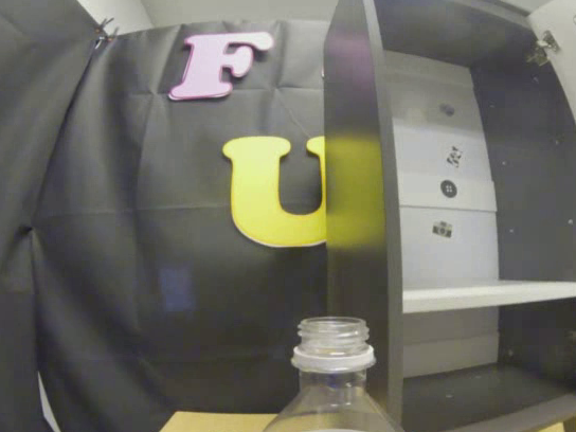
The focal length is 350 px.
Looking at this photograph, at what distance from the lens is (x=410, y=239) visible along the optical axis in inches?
24.77

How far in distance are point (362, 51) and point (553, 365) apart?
2.138ft

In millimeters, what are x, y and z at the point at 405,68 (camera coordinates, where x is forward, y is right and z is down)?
(728, 265, -427)

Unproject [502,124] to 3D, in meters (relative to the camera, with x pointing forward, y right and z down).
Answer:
(0.627, 0.462, -0.260)

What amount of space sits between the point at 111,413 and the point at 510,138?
1195 mm

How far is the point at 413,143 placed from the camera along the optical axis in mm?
678

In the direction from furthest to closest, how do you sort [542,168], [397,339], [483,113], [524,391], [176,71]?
[176,71], [483,113], [542,168], [524,391], [397,339]

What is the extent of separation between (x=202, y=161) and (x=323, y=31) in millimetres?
670

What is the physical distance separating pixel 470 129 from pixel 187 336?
858mm

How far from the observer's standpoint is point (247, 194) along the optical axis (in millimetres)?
791

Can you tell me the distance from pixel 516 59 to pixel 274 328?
0.885 metres

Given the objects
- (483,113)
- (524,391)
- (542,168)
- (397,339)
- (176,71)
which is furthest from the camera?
(176,71)

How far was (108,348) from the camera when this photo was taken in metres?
0.675

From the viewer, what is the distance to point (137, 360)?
68.5 centimetres

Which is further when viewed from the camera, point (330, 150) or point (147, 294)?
point (147, 294)

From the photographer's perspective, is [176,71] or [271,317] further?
[176,71]

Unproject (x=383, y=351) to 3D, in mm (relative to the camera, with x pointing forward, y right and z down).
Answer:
(303, 95, 152)

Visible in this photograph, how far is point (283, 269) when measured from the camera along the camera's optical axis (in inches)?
29.55

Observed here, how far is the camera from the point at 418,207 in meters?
0.642

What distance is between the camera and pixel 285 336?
2.351 ft

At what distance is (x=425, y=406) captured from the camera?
0.401 metres

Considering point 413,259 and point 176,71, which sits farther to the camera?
point 176,71

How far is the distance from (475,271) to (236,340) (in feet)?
1.832
